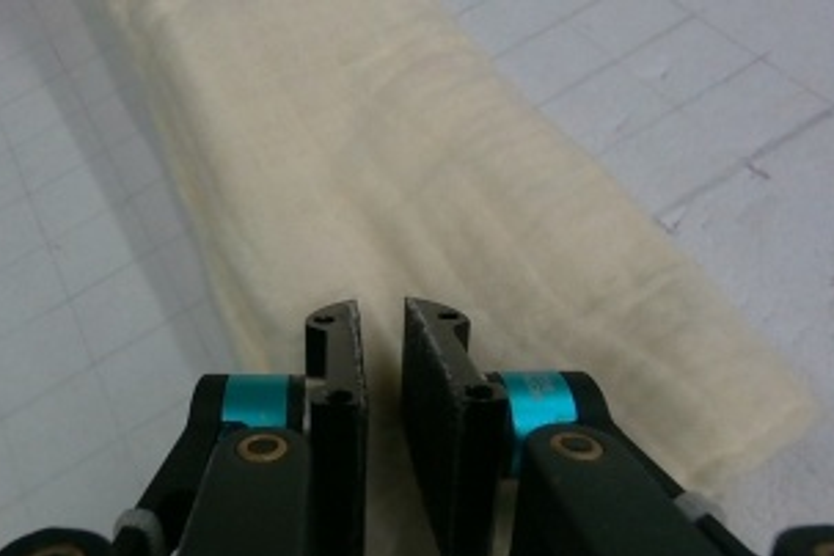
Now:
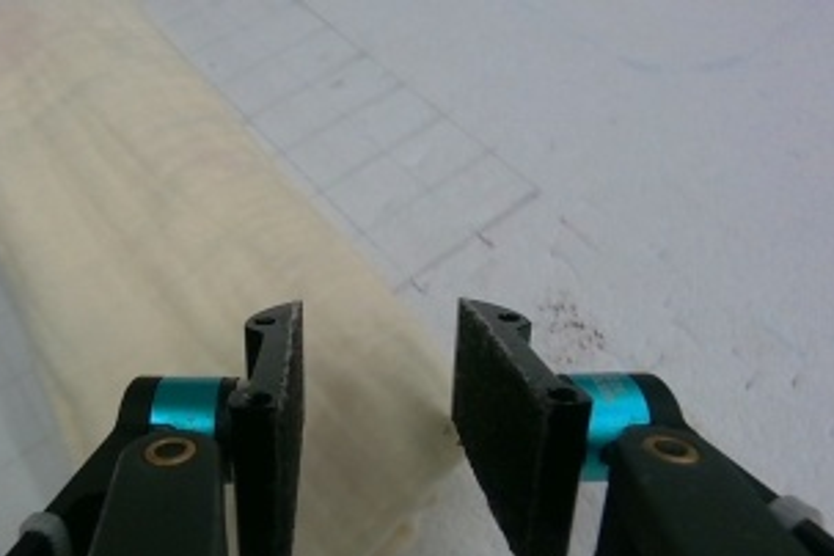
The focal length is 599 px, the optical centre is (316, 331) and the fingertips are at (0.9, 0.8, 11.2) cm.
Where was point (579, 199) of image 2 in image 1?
out of view
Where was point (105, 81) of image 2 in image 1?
out of view
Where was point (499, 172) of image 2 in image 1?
[776, 84]
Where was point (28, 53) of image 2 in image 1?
out of view
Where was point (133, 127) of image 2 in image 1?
[344, 28]
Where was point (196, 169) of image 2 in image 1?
[412, 76]
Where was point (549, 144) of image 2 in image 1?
out of view
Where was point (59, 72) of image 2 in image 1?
out of view
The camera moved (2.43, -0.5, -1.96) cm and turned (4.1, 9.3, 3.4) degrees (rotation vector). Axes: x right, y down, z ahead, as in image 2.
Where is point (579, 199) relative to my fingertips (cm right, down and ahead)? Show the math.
In image 1: out of view, so can't triangulate
Estimated depth ≈ 16.5 cm
Right of the camera = (x - centre x) × depth / focal length = (579 - 316) × 16.5 / 599 = 7.2 cm
Down from the camera = (y - centre y) × depth / focal length = (199 - 331) × 16.5 / 599 = -3.6 cm
From the fingertips = (right, down, depth) - fingertips = (7.2, -3.6, 16.5) - (0.9, 0.8, 11.2) = (6.3, -4.4, 5.3) cm
Would the fingertips close on that exact spot? no
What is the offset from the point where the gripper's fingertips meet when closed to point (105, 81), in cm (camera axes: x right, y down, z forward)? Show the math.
In image 1: out of view, so can't triangulate
Estimated depth ≈ 19.0 cm
Right of the camera = (x - centre x) × depth / focal length = (105 - 316) × 19.0 / 599 = -6.7 cm
Down from the camera = (y - centre y) × depth / focal length = (81 - 331) × 19.0 / 599 = -7.9 cm
From the fingertips = (right, down, depth) - fingertips = (-6.7, -7.9, 19.0) - (0.9, 0.8, 11.2) = (-7.6, -8.7, 7.8) cm
Would the fingertips close on that exact spot? no
